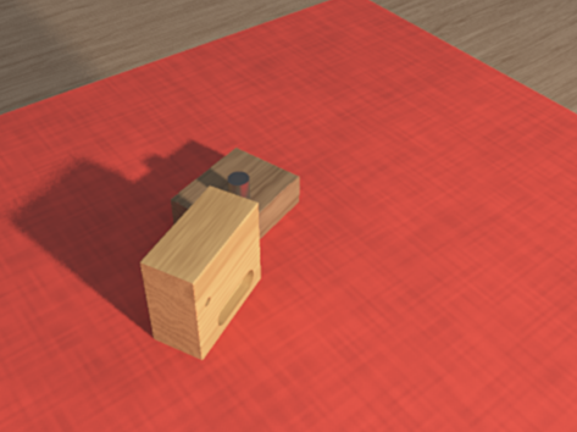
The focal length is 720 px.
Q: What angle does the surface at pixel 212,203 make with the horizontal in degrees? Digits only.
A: 0
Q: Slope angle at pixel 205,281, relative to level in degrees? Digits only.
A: 89
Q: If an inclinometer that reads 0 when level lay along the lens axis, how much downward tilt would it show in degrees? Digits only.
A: 43
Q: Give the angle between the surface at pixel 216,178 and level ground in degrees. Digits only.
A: 0
